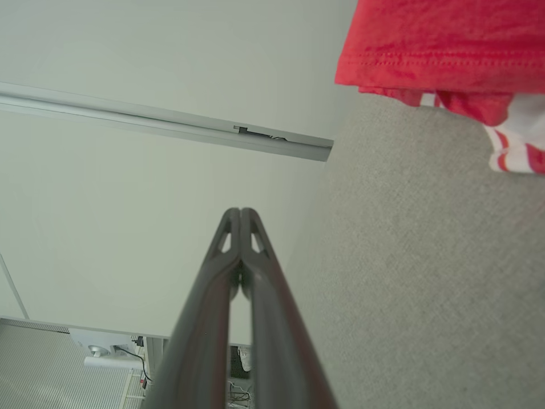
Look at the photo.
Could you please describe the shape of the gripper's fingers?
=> Long and tapered, narrowing toward the tips
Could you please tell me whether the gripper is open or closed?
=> The gripper is closed, with its fingertips touching.
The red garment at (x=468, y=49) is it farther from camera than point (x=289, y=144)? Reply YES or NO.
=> NO
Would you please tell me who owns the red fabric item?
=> Sorry, I can't tell from the photo
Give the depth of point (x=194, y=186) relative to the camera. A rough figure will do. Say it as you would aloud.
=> seventy-eight centimetres
